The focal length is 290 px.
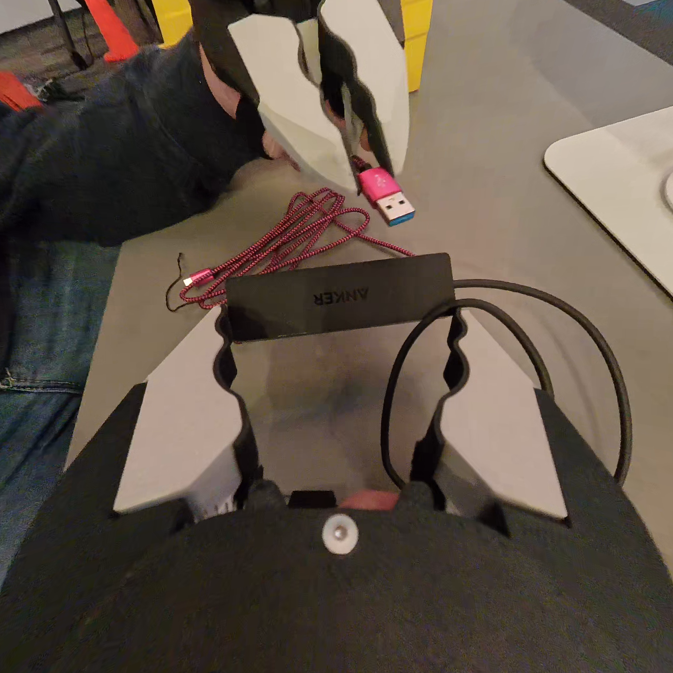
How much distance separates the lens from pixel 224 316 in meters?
0.12

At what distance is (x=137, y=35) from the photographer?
5.433 feet

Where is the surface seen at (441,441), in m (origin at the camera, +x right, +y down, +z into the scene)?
(0.025, 0.025, 0.070)

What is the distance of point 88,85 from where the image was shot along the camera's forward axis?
7.924ft

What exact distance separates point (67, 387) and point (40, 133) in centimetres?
24.0

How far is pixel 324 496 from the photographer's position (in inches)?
6.59

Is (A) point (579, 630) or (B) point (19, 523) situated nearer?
(A) point (579, 630)

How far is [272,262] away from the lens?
0.823ft

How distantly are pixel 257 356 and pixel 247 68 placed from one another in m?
0.16

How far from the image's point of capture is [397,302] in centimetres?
13.7

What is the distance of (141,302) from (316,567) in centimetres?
28.1

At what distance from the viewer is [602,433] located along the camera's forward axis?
0.517 feet

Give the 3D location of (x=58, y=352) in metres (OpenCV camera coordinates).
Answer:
(-0.293, 0.017, 0.313)

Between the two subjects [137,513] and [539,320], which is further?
[539,320]

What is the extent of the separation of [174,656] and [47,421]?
370mm

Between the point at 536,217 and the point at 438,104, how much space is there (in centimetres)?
19.2

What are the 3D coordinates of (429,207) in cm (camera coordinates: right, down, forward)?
(8.1, -11.2, 25.3)

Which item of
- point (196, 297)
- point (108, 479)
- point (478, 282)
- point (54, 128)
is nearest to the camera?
point (108, 479)

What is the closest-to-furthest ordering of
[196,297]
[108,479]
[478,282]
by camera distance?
[108,479]
[478,282]
[196,297]

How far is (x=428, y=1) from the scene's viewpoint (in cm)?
26.5

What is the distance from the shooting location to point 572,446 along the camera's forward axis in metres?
0.07

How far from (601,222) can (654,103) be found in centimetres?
16.7

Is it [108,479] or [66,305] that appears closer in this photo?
[108,479]
